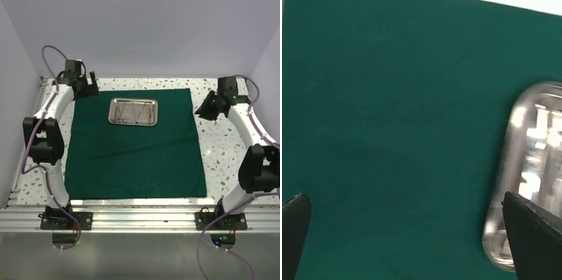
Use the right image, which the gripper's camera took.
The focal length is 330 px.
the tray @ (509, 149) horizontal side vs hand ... Right.
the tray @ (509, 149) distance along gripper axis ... 10.1cm.
